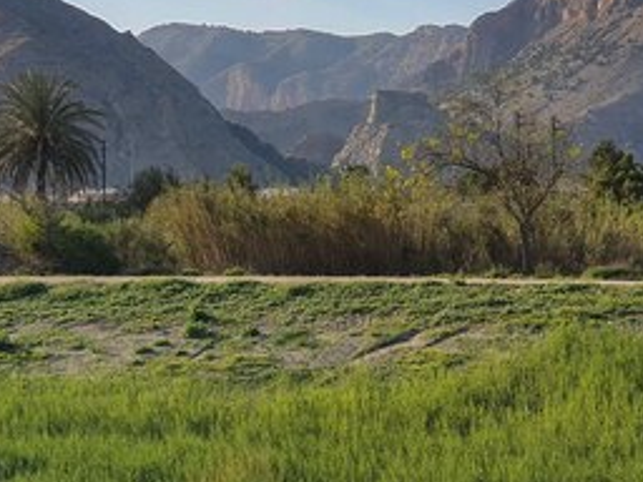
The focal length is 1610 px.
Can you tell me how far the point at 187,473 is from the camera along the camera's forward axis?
14855 mm

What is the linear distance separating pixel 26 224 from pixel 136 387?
15031 millimetres

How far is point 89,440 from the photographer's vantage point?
54.5 ft

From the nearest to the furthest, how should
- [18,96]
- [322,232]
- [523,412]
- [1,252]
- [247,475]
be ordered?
[247,475]
[523,412]
[322,232]
[1,252]
[18,96]

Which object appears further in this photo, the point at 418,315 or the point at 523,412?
the point at 418,315

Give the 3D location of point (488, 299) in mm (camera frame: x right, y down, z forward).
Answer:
(2276, 805, 21979)

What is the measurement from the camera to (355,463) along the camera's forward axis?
1537cm

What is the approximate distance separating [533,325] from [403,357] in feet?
6.20

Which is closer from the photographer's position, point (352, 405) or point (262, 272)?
point (352, 405)

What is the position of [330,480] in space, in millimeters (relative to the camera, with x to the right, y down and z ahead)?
(81, 2217, 14928)

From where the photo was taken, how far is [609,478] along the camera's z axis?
14361 millimetres

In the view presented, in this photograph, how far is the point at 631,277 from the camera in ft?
85.8

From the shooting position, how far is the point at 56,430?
57.1 ft

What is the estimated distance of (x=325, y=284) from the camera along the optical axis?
24.0 m

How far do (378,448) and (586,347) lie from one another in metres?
3.16

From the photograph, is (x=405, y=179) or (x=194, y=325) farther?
(x=405, y=179)

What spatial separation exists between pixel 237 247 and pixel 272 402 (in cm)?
1306

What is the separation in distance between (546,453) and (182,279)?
11.5m

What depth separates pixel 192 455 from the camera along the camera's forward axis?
15.6 m

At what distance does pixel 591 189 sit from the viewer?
3049 cm

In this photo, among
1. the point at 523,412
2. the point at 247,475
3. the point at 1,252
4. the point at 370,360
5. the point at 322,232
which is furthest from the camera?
the point at 1,252

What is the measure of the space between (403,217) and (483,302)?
7.27m

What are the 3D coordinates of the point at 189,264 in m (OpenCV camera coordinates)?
(-2.56, 0.46, 31.30)
